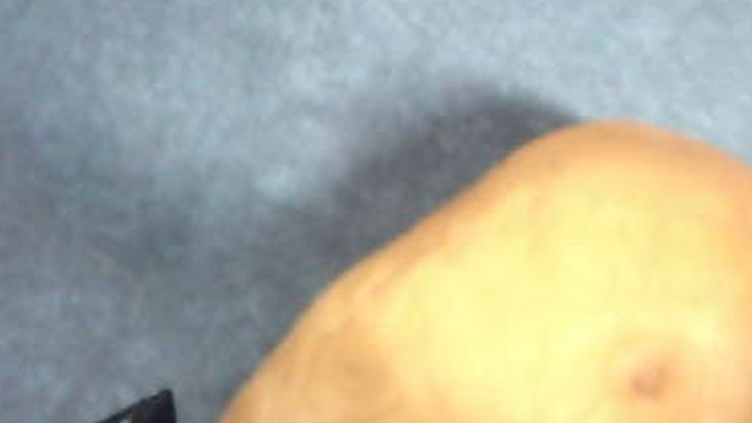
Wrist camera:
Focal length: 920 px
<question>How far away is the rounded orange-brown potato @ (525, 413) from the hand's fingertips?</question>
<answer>2.8 centimetres</answer>
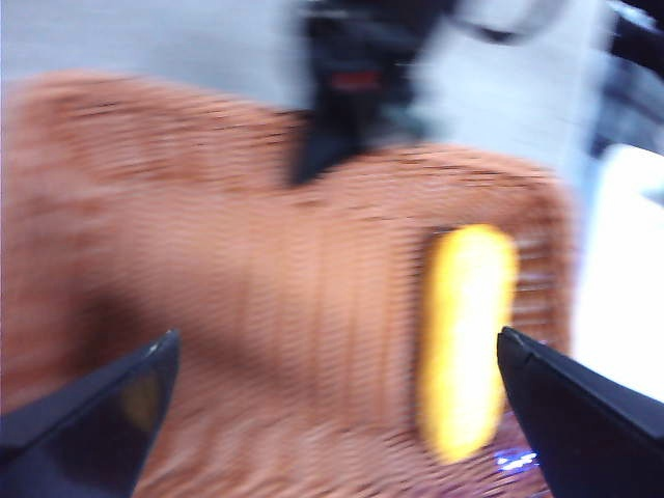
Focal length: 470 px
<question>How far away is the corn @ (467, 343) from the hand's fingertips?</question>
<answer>18.1 centimetres</answer>
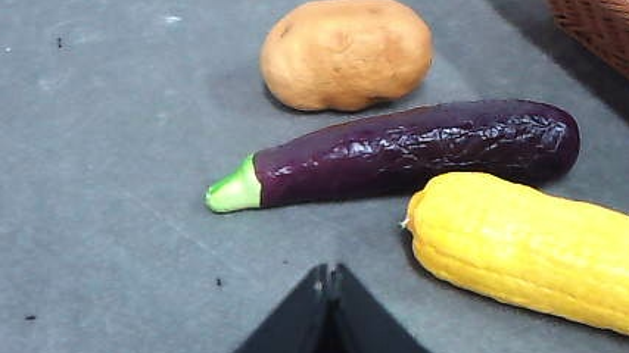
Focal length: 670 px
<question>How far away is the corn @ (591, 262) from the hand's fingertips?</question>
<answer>13.0 centimetres</answer>
